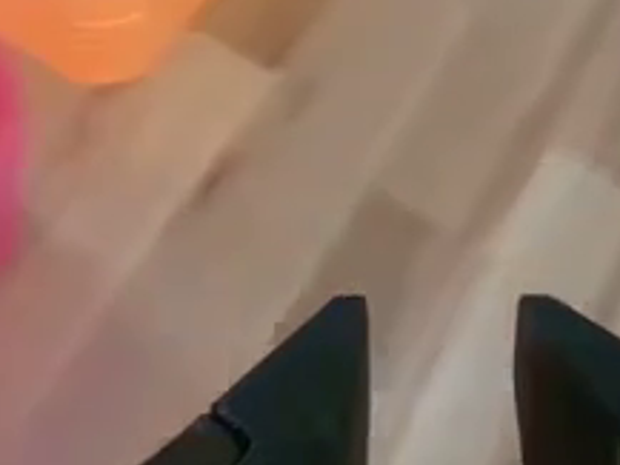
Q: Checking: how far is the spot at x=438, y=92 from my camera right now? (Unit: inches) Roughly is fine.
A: 12 inches or so.
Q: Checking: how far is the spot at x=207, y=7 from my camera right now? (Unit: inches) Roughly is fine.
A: 12 inches or so.
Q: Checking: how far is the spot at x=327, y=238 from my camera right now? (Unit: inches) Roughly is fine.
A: 11 inches or so.
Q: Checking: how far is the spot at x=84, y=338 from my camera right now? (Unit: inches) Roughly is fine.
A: 10 inches or so.
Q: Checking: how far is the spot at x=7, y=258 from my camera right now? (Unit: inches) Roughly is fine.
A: 11 inches or so.
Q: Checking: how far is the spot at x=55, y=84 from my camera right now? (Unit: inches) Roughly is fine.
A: 11 inches or so.
